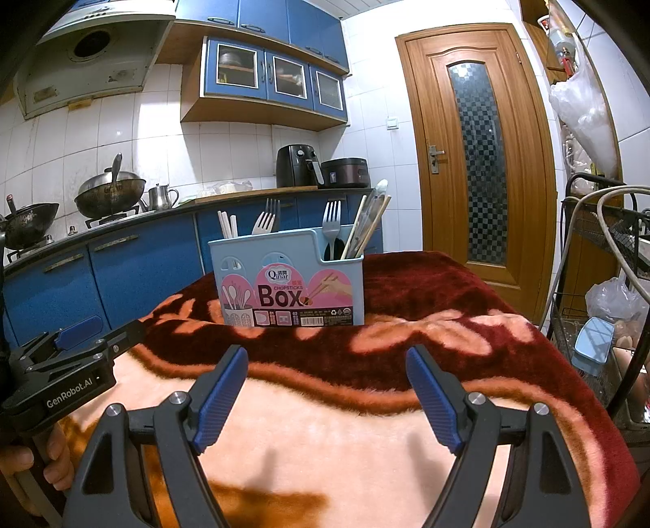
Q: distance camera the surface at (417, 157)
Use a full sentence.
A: The distance from the camera to the surface at (417, 157) is 1343 mm.
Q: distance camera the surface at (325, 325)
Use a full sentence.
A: The distance from the camera to the surface at (325, 325) is 287 mm.
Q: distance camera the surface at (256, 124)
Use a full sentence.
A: The distance from the camera to the surface at (256, 124) is 1321 mm.
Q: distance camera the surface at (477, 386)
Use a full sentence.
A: The distance from the camera to the surface at (477, 386) is 152 mm.
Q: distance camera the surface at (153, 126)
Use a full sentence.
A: The distance from the camera to the surface at (153, 126) is 858 mm.
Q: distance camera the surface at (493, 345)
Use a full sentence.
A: The distance from the camera to the surface at (493, 345) is 195 mm.
